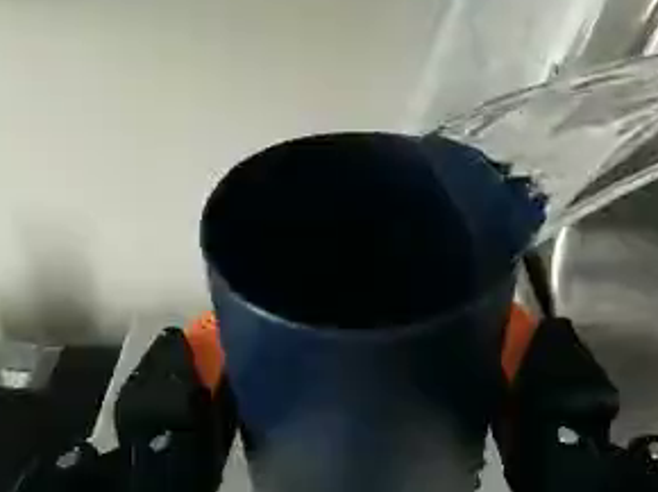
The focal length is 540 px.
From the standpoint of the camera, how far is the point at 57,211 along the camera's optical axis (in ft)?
1.906

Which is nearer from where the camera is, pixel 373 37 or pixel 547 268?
pixel 547 268

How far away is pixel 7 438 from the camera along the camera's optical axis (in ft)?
1.646

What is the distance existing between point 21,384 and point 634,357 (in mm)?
542

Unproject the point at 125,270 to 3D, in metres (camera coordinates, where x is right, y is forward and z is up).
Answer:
(-0.232, 0.641, -0.027)

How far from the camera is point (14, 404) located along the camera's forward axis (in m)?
0.524

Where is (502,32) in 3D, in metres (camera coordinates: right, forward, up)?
(0.138, 0.414, 0.170)

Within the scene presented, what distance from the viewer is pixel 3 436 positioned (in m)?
0.503

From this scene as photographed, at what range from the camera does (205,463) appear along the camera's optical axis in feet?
0.450

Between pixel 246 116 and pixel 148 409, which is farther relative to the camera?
pixel 246 116

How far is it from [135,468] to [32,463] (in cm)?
44.3

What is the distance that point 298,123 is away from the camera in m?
0.506

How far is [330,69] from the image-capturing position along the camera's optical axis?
468 millimetres

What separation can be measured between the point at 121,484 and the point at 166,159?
0.445 m

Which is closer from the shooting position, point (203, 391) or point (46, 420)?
point (203, 391)

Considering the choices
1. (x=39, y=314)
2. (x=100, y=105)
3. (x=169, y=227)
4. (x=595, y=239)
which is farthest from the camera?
(x=39, y=314)

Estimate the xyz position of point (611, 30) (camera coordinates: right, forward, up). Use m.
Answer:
(0.186, 0.338, 0.142)

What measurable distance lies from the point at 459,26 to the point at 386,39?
0.207 ft

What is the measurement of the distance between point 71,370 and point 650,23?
1.892 feet

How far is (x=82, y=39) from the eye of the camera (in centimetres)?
45.3

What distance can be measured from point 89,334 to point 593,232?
1.996 ft

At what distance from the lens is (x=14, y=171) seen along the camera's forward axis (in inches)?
21.46

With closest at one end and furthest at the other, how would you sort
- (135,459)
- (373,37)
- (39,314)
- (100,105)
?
(135,459)
(373,37)
(100,105)
(39,314)
